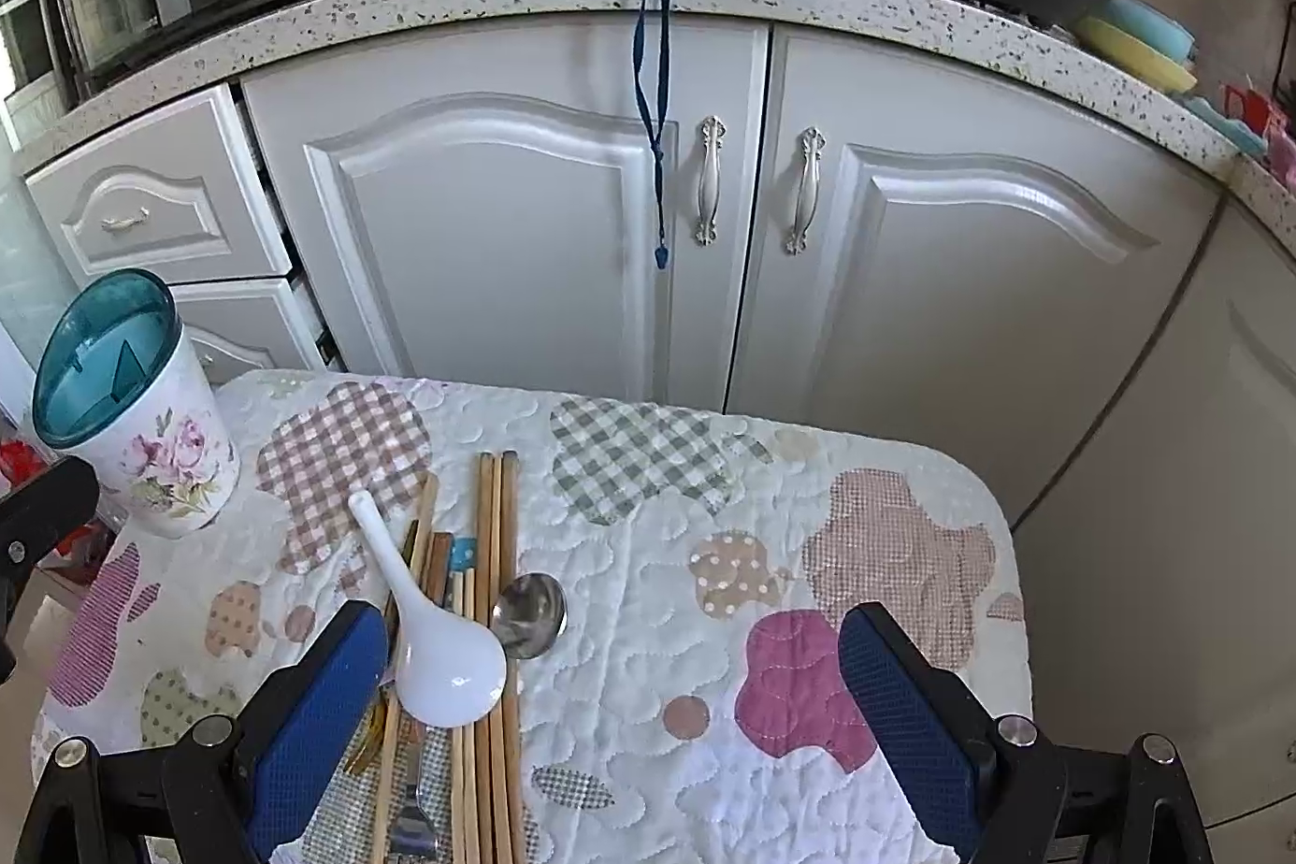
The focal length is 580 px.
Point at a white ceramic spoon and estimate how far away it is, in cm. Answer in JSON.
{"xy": [450, 661], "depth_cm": 24.1}
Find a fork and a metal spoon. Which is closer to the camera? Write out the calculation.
Fork: at (413, 839), depth ≈ 20.3 cm
Metal spoon: at (528, 614), depth ≈ 24.5 cm
Compare the depths: 20.3 < 24.5
Answer: fork
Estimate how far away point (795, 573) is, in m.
0.285
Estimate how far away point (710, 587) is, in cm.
28.3
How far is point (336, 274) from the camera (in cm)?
52.8
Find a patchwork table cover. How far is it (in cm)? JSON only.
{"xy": [726, 834], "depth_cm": 20.5}
